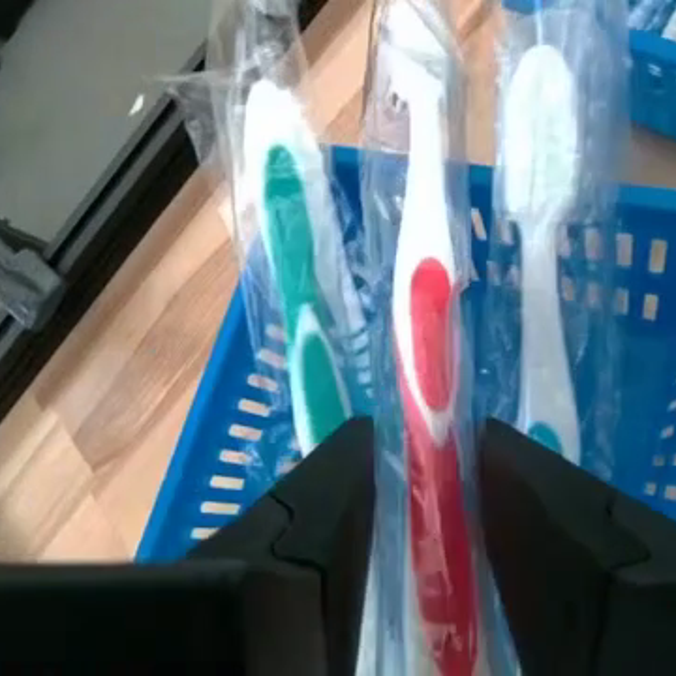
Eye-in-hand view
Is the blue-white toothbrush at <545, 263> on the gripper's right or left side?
I'm going with right.
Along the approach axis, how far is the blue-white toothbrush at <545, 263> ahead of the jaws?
Roughly 1.0 centimetres ahead of the tips.
